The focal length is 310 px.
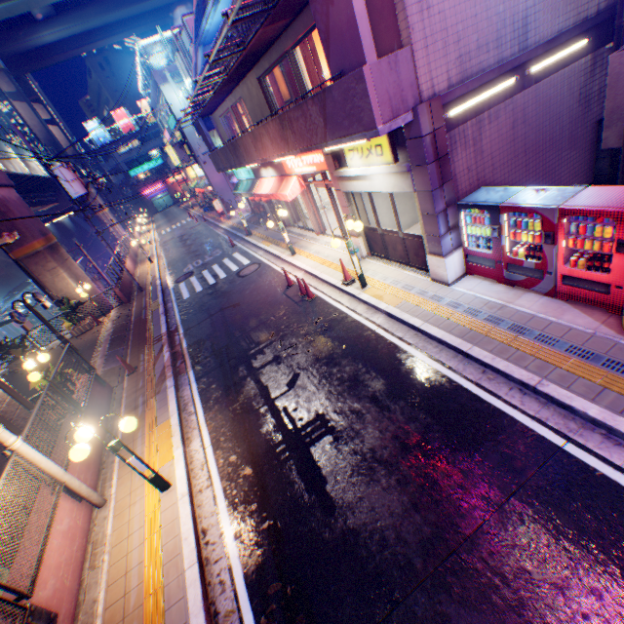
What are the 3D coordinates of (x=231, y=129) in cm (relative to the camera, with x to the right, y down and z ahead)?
(-492, -1119, 1909)

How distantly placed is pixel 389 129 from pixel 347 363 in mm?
5325

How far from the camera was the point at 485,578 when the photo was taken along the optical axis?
3.87 m

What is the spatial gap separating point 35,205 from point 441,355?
4166 cm

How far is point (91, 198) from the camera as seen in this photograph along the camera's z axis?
138 ft

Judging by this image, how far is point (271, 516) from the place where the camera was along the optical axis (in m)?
5.50

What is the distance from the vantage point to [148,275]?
23422mm

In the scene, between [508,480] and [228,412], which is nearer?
[508,480]

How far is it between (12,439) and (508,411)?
29.0ft

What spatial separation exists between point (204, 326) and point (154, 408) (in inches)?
174

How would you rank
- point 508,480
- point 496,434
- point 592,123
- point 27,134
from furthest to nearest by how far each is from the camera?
1. point 27,134
2. point 592,123
3. point 496,434
4. point 508,480

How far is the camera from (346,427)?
638 centimetres

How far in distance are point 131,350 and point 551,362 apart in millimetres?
14222

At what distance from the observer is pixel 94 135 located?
212ft

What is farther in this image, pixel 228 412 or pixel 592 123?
pixel 592 123

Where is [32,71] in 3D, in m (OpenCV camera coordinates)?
(-39.79, -34.23, 44.44)

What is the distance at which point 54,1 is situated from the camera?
3083 cm

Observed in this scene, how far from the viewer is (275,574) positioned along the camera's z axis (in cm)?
475

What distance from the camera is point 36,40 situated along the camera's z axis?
124 ft

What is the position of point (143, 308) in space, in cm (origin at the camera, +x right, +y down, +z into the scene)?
(-932, -19, 1730)

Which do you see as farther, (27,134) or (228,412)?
(27,134)

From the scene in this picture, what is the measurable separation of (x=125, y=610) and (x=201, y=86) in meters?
14.1

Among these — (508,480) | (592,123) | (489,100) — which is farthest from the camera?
(592,123)
